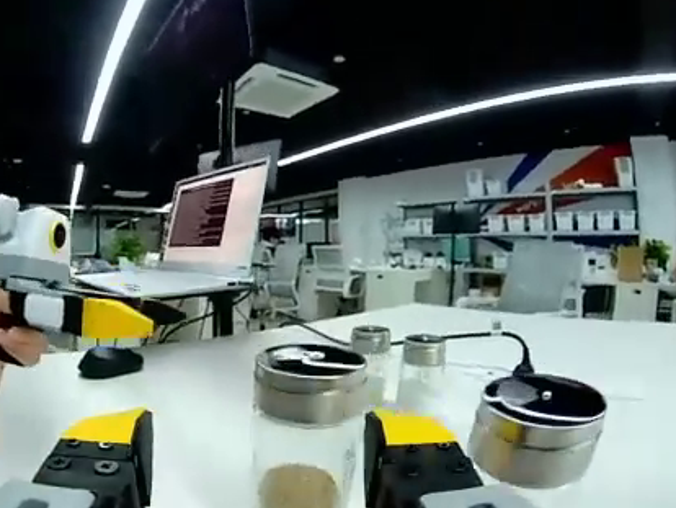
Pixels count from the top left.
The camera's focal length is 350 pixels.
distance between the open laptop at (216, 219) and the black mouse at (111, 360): 40 centimetres
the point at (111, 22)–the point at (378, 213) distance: 459 centimetres
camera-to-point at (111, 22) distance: 175 centimetres
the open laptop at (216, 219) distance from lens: 71 centimetres
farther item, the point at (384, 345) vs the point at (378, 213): The point at (378, 213)
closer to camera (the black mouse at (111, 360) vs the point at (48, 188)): The black mouse at (111, 360)
